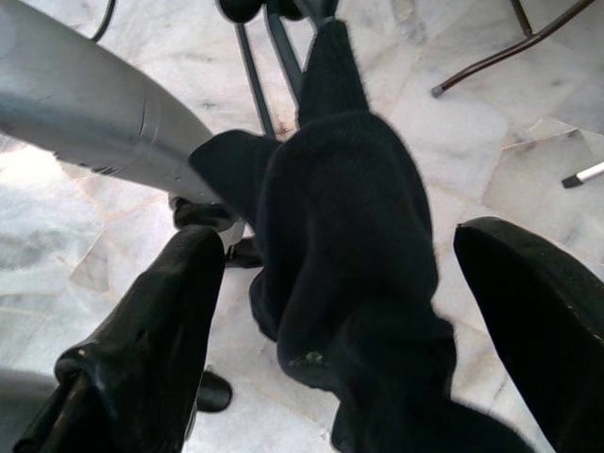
* **point x=235, y=396 distance to camera:** 74.7 cm
* **point x=154, y=315 to point x=479, y=90 dist:** 111.9 cm
* **Euclidean point x=235, y=396–point x=15, y=297:** 53.2 cm
* **point x=321, y=50 depth estimate:** 10.7 cm
* **relative depth point x=479, y=90 wrt point x=15, y=297:** 17.7 cm
* **camera-to-point x=154, y=315 distance:** 6.4 cm
